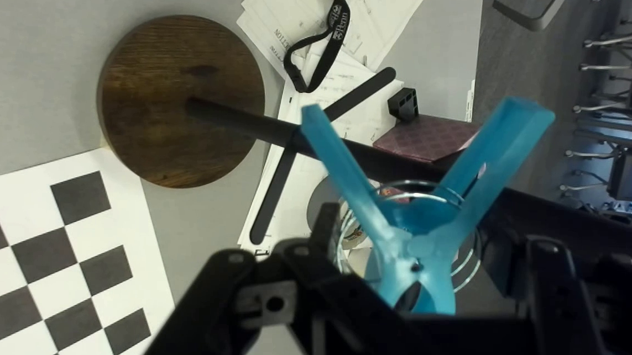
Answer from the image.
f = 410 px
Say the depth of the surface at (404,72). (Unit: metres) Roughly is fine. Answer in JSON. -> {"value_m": 0.63}
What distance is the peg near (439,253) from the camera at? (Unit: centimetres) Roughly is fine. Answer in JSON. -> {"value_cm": 15}
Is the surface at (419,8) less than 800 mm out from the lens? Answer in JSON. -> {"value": true}
